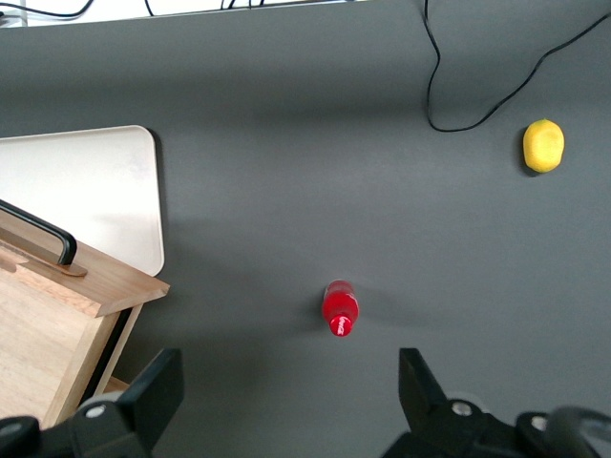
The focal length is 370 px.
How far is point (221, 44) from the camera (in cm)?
62.7
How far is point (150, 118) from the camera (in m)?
0.639
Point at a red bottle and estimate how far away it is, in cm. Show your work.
Location: (340, 307)
Edges: (322, 309), (359, 309)
Apparent size = 359 - 322 = 37 px
Real size ≈ 5.1 cm
Depth = focal length × real size / apparent size = 370 × 5.1 / 37 = 51.0 cm
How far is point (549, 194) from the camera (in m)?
0.603
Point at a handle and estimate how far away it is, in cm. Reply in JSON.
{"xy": [63, 237], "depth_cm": 38.1}
